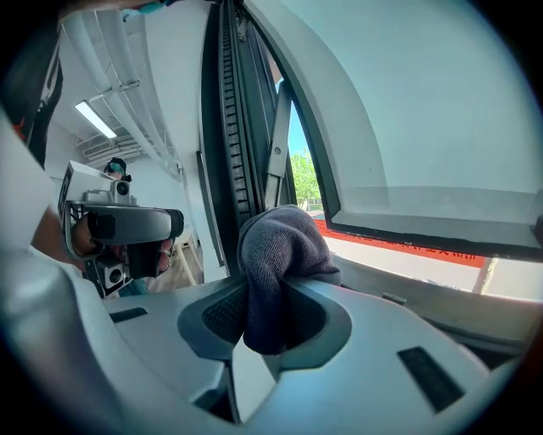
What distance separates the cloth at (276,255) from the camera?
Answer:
About 0.093 meters.
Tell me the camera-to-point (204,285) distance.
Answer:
About 0.076 meters.
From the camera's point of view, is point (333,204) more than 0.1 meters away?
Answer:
Yep.
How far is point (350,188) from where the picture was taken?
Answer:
About 0.208 meters.
